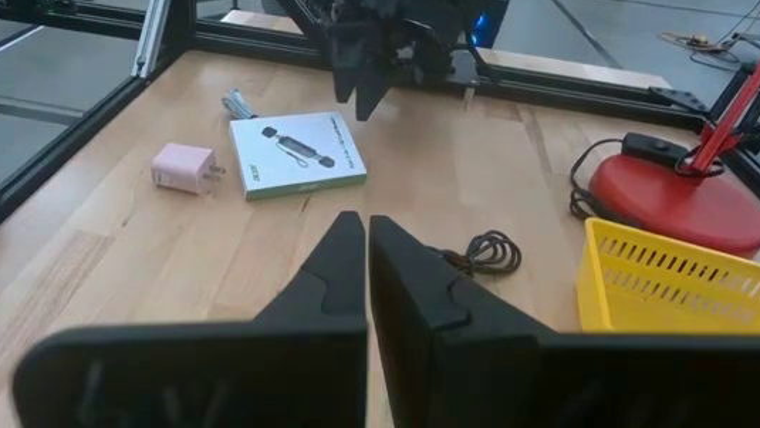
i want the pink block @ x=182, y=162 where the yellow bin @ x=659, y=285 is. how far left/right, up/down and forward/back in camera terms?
Right by 0.386 m, down by 0.096 m, back by 0.048 m.
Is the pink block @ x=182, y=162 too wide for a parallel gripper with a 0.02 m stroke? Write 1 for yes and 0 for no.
1
